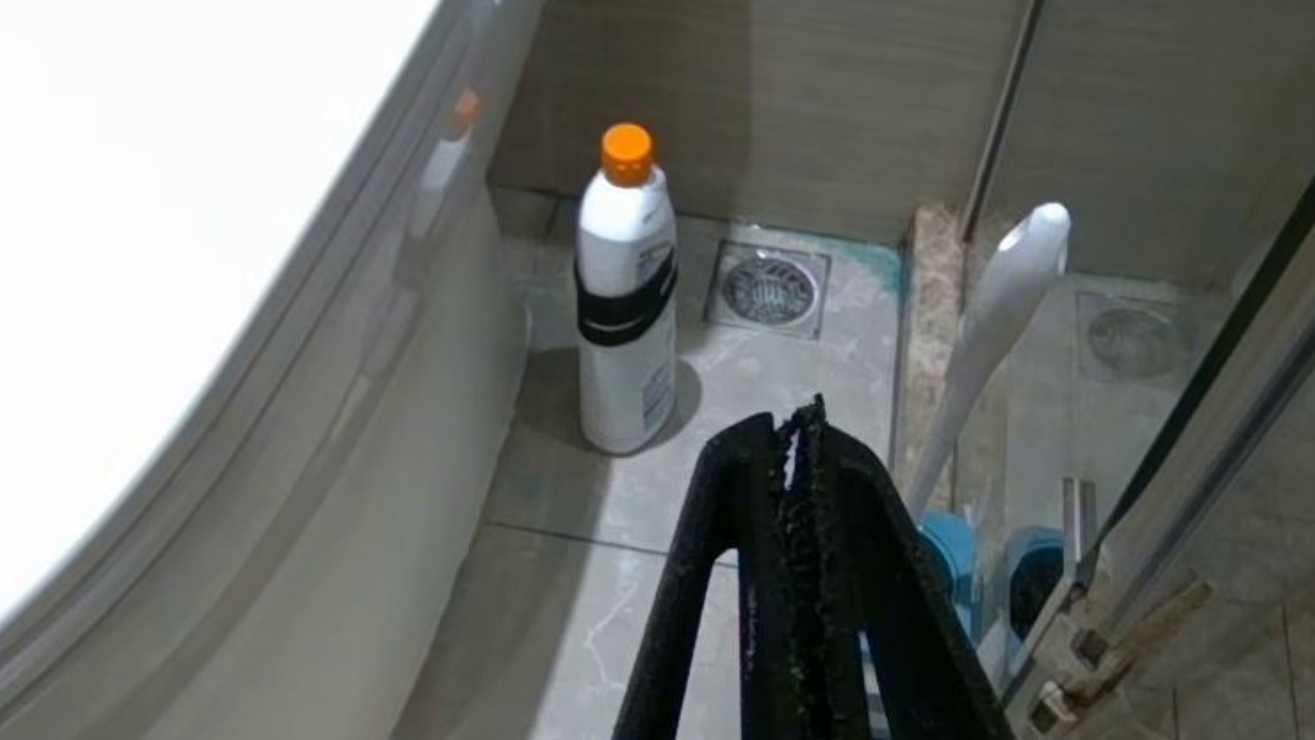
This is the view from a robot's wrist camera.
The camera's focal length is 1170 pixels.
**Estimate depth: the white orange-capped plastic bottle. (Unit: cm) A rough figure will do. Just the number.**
69

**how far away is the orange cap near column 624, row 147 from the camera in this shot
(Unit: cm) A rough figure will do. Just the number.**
66

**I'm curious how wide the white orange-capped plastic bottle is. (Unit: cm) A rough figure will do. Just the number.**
6

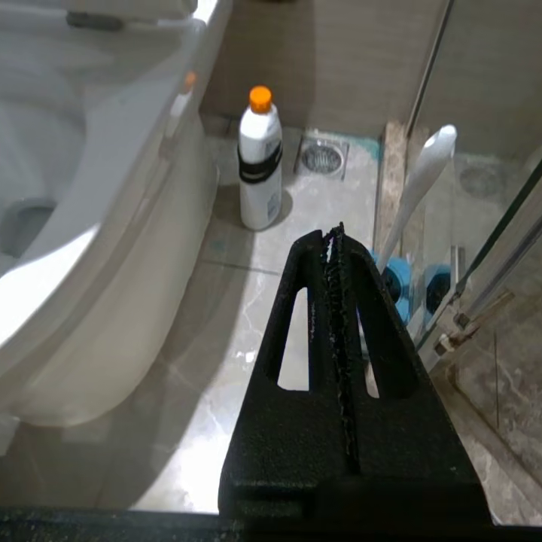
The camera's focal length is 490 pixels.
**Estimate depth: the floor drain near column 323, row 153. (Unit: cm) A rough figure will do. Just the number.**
94

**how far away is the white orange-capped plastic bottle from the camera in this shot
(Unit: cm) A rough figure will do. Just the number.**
66

